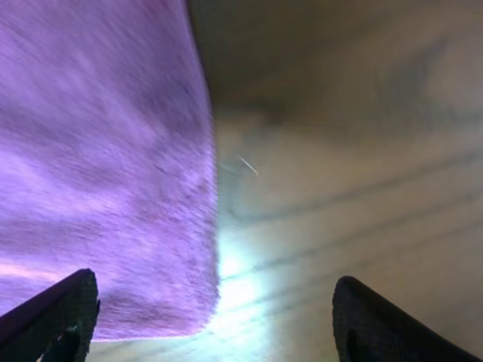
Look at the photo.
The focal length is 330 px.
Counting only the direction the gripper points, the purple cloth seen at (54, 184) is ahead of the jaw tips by 0.062 m.
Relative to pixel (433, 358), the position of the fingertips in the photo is higher.
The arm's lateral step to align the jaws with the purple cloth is 0.073 m left.
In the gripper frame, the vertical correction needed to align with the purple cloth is 0.007 m up.
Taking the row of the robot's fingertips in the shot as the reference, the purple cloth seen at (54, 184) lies above it.
